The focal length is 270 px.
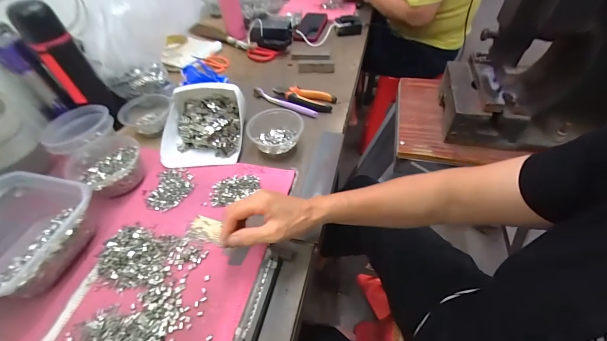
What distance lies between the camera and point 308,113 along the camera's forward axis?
61.0cm

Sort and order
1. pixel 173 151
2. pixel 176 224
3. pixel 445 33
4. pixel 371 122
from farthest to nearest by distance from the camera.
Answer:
pixel 371 122 > pixel 445 33 > pixel 173 151 > pixel 176 224

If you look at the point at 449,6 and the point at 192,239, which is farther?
the point at 449,6

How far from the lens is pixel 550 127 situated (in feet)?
1.746

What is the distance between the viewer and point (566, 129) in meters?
0.522

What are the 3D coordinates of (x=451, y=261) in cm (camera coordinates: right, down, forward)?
(28.6, 17.6, 52.8)

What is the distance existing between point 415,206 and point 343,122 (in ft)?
0.905

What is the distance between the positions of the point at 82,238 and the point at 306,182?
34.7 cm

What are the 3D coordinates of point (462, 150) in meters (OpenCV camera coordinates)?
(0.327, -0.040, 0.563)

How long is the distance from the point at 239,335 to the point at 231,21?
91.3 cm

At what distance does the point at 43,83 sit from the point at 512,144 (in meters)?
0.925

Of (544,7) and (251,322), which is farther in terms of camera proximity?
(544,7)

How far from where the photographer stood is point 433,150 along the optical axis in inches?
22.43

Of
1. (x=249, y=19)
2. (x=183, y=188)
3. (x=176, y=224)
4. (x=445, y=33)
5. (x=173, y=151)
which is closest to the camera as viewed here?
(x=176, y=224)

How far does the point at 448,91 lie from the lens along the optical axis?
1.978 ft

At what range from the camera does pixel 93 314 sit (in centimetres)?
35.1

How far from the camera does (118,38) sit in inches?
23.11

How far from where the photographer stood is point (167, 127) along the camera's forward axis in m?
0.551

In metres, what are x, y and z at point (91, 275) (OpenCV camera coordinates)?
(-0.298, 0.148, 0.382)

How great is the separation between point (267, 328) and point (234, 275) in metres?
0.082

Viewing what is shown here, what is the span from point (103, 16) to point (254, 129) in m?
0.388

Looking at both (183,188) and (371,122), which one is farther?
(371,122)

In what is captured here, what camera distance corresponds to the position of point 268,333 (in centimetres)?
34.0
